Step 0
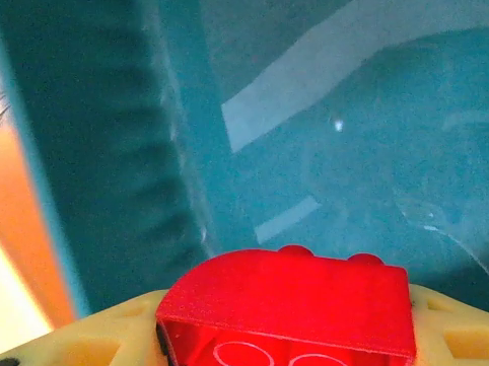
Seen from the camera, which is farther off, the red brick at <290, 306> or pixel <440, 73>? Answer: Pixel <440, 73>.
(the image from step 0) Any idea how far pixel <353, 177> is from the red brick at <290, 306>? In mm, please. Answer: 91 millimetres.
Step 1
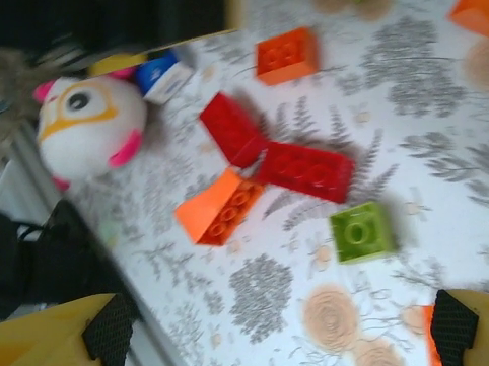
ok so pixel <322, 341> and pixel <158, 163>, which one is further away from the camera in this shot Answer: Pixel <158, 163>.
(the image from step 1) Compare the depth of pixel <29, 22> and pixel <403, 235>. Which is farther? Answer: Pixel <403, 235>.
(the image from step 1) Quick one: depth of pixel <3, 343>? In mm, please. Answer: 75 millimetres.
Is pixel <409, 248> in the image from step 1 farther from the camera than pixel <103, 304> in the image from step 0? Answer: Yep.
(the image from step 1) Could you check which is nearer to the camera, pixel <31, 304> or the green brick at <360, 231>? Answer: The green brick at <360, 231>.
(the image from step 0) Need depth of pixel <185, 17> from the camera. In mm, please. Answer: 157 millimetres.
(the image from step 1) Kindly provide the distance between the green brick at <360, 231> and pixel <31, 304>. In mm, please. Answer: 315 millimetres.
